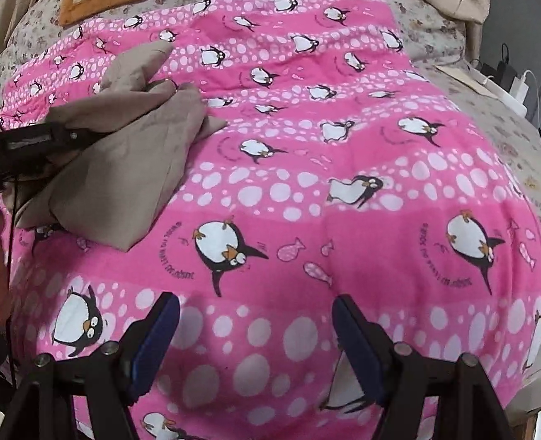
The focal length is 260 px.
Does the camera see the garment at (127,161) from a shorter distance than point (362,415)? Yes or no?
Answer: No.
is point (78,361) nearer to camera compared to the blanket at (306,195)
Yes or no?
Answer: Yes.
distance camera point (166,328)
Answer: 9.0 centimetres.
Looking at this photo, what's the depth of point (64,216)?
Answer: 16.2 centimetres.
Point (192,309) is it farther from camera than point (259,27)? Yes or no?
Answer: No.
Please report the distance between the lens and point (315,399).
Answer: 10.2 centimetres.
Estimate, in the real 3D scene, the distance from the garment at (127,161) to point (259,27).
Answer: 40.8 centimetres.
